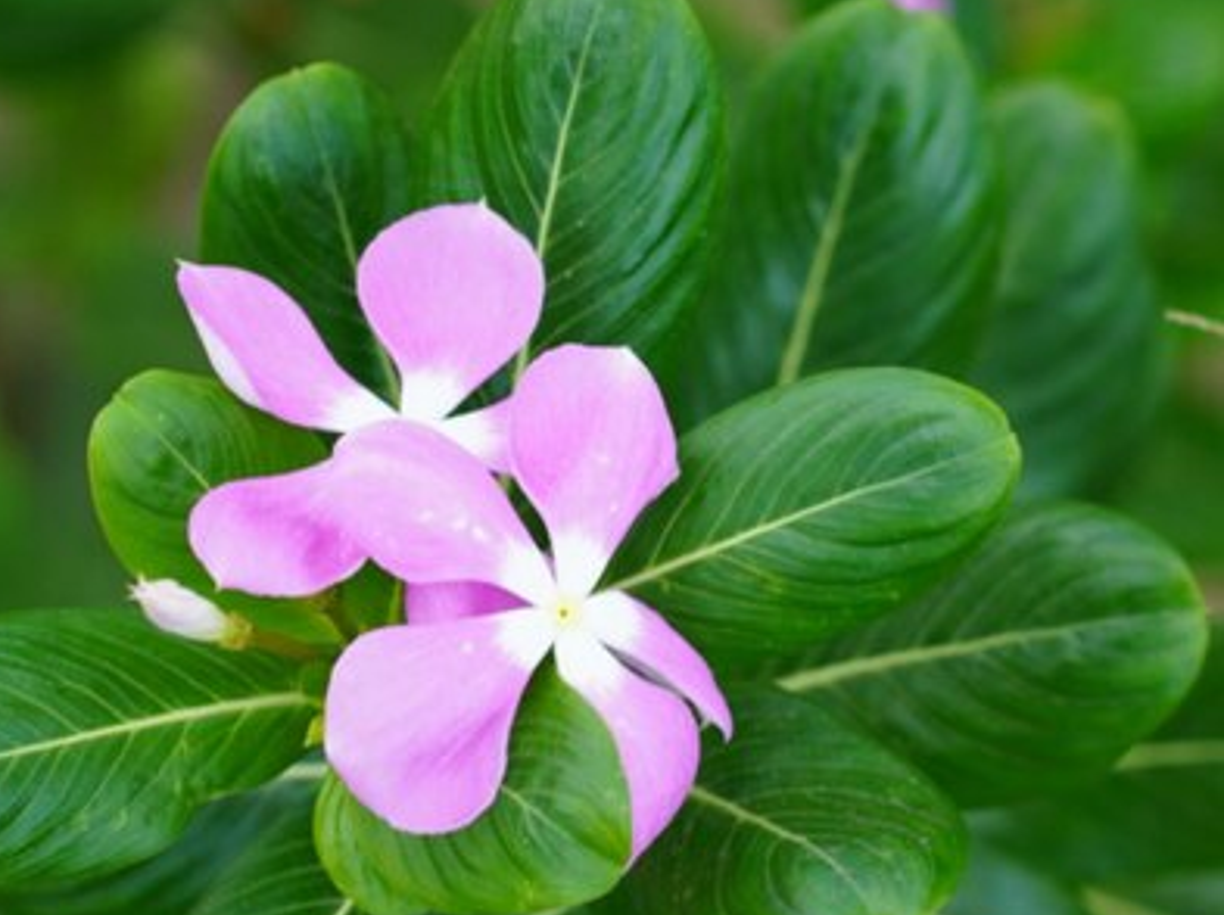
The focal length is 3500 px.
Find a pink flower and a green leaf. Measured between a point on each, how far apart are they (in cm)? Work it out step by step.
Pink flower: pixel (518, 602), depth ≈ 29.3 cm
Green leaf: pixel (32, 754), depth ≈ 29.3 cm
Difference in the image plane ≈ 4.3 cm
Depth difference = 29.3 − 29.3 = 0.0 cm
Total distance = √(difference in the image plane² + depth difference²) = √(4.3² + 0.0²) = 4.3 cm
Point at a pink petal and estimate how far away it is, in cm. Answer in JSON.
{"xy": [590, 452], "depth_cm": 29.2}
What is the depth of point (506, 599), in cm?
29.3
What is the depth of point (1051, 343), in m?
0.383
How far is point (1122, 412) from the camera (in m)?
0.387
